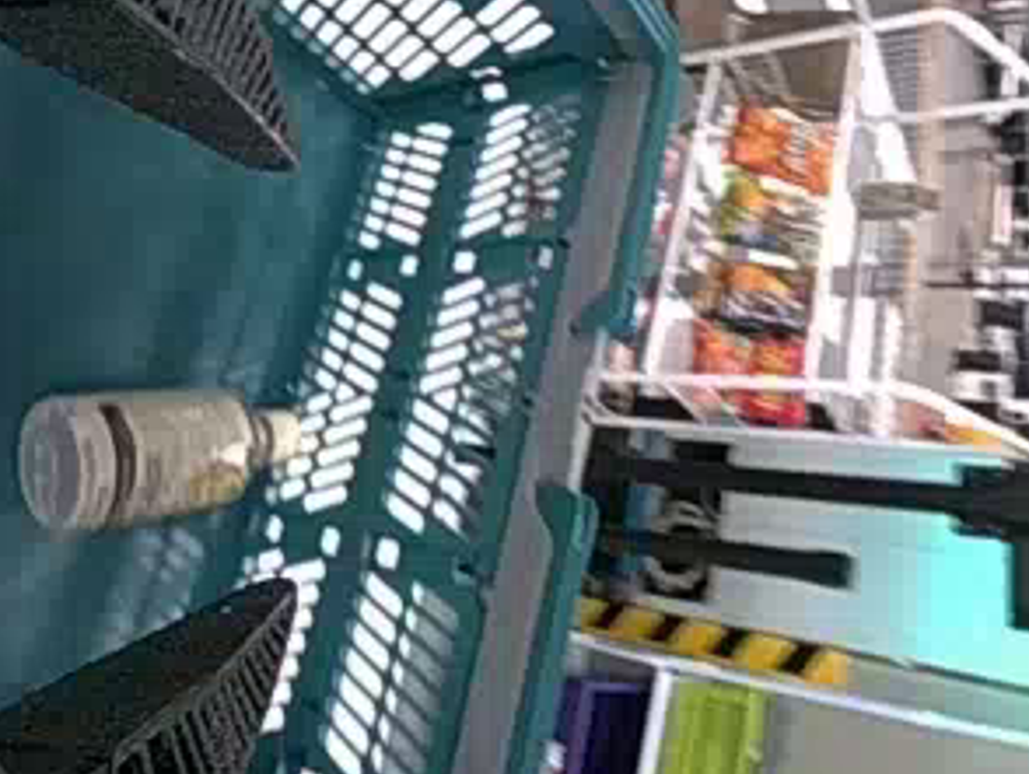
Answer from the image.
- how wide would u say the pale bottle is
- 2.5 inches
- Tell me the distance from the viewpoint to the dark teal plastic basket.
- 16.1 inches
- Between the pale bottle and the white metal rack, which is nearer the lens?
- the pale bottle
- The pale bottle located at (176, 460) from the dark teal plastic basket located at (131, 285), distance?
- 4.1 inches
